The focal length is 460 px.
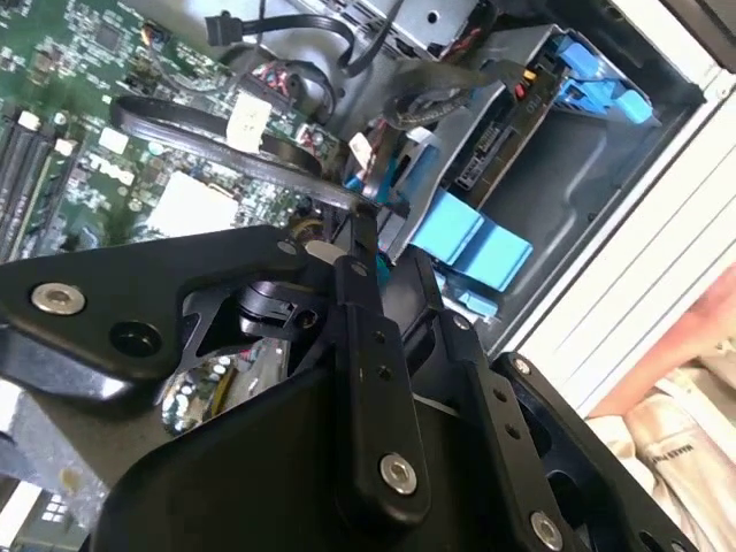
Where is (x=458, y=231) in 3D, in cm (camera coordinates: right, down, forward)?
(3.9, -1.9, 19.5)

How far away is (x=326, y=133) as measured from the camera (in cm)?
29.9

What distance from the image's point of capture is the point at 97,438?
2.39 inches

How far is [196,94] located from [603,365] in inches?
17.47

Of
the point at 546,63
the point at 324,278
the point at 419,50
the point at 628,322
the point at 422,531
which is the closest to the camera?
the point at 422,531

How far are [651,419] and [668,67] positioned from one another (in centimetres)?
52.7

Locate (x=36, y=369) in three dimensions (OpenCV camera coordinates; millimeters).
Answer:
(-45, 13, 62)

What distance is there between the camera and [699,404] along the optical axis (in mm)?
548

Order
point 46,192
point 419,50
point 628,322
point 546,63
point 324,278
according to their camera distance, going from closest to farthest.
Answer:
point 324,278
point 546,63
point 419,50
point 46,192
point 628,322

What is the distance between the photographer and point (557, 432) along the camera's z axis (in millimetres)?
99

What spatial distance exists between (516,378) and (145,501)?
0.272 ft

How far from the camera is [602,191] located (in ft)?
0.684

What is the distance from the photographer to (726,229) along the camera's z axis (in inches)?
16.29

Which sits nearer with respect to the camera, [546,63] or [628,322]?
[546,63]

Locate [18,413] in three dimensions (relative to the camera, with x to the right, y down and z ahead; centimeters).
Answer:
(-4.9, 2.0, 6.3)

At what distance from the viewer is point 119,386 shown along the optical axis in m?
0.062

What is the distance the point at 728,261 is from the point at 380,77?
383 millimetres

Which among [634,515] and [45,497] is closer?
[634,515]

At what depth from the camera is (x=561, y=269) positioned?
0.670 ft

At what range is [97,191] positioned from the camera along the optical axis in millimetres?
288

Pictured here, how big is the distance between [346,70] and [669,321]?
16.36 inches

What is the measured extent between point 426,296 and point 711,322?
542mm

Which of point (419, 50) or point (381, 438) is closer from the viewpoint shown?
point (381, 438)
